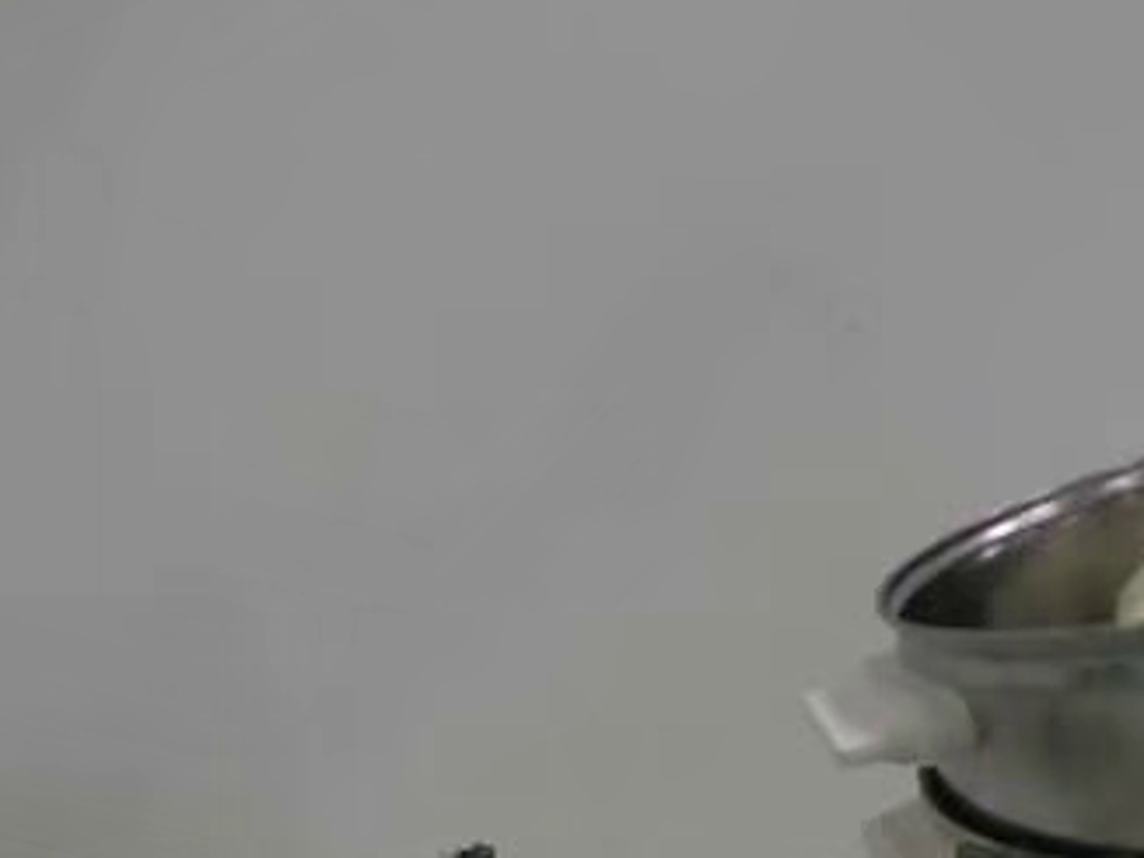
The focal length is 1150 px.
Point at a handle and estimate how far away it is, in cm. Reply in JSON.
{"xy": [893, 716], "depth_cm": 38.7}
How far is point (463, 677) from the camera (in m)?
0.702
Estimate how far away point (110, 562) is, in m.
0.673
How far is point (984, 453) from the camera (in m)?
0.707
